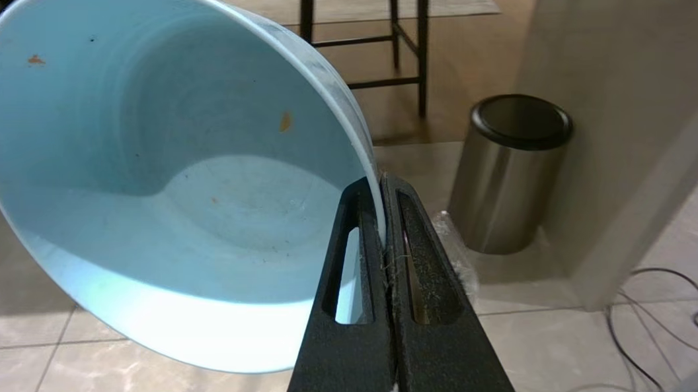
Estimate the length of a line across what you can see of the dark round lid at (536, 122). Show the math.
Real size ~ 19.5 cm
Edge pixels: (472, 122), (572, 122)
Size in pixels = 572 - 472 = 100 px
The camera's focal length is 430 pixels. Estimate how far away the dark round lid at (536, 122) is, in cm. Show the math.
Distance = focal length * real size / size in pixels = 430 * 19.5 / 100 = 83.8 cm
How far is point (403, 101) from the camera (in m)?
1.565
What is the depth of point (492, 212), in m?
0.940
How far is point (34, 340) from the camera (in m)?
0.887
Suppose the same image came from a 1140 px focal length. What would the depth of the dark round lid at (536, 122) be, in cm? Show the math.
Distance = focal length * real size / size in pixels = 1140 * 19.5 / 100 = 222.3 cm
